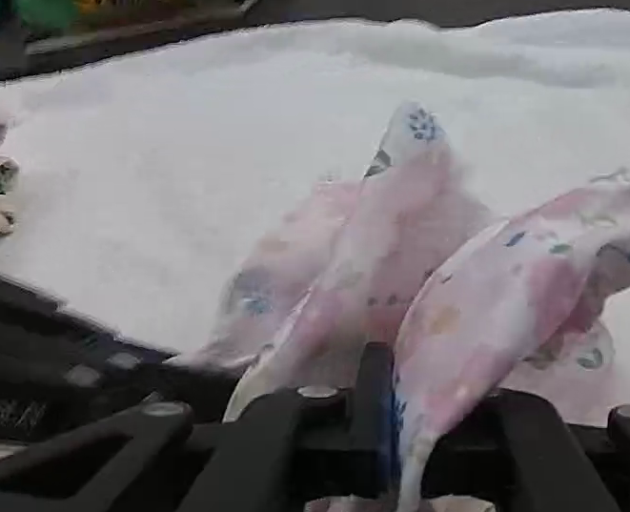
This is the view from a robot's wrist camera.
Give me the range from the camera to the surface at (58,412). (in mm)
146 mm.
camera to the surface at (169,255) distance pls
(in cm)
33.4 cm.
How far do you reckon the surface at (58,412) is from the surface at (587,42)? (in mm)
388 mm.
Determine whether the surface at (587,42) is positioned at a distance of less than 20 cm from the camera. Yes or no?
No.
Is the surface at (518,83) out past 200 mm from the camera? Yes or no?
Yes.
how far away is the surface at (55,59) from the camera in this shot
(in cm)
66.7 cm.
